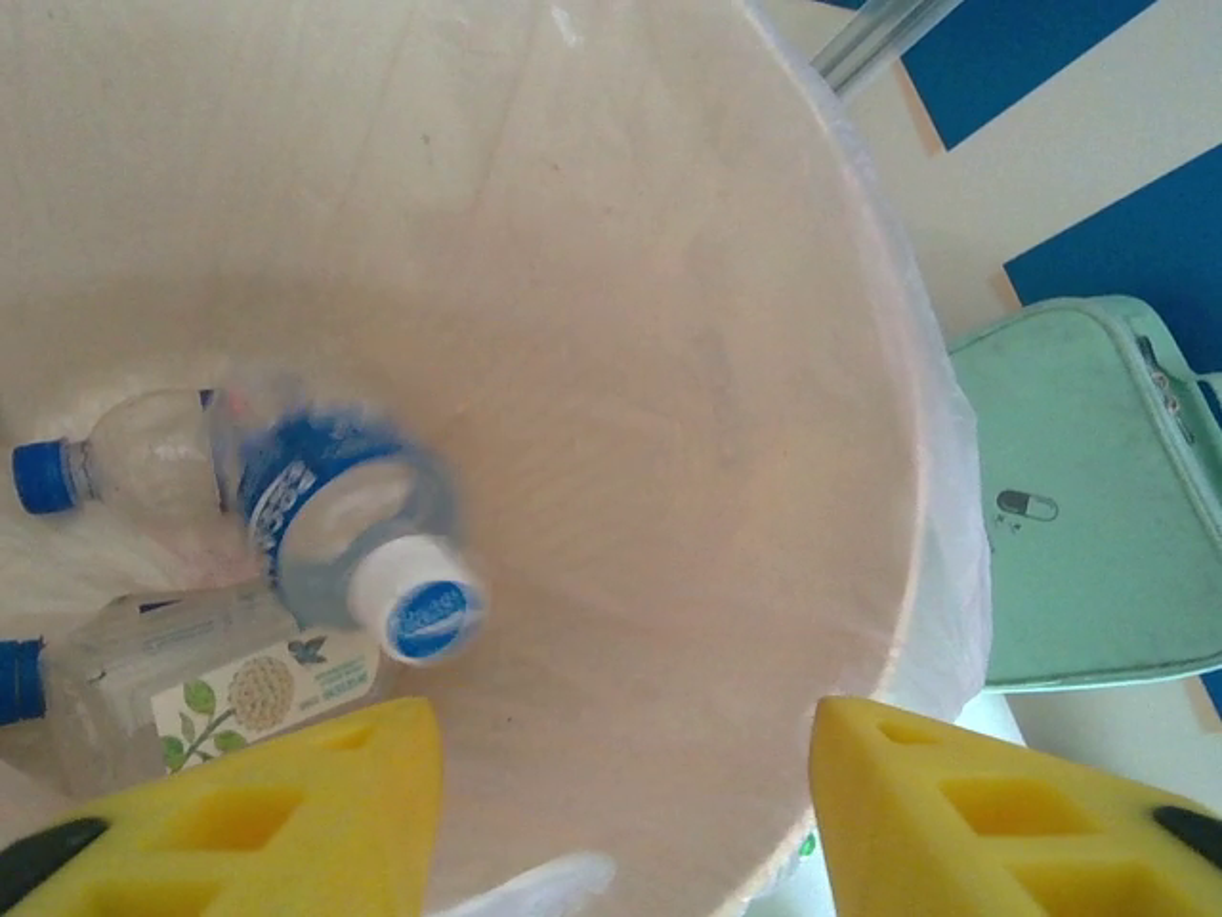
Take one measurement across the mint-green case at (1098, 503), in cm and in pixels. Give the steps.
Physical span ≈ 25.7 cm
Edges: (1076, 299), (1119, 683)
Span in the image = √((1119 - 1076)² + (683 - 299)²) = 386 px
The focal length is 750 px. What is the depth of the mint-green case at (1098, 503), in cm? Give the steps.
Depth = focal length × physical span / span in the image = 750 × 25.7 / 386 = 49.9 cm
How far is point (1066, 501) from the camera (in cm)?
50.4
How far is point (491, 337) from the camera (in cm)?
31.7
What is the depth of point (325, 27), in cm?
22.8
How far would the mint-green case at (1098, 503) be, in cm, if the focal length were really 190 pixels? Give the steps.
Depth = focal length × physical span / span in the image = 190 × 25.7 / 386 = 12.7 cm
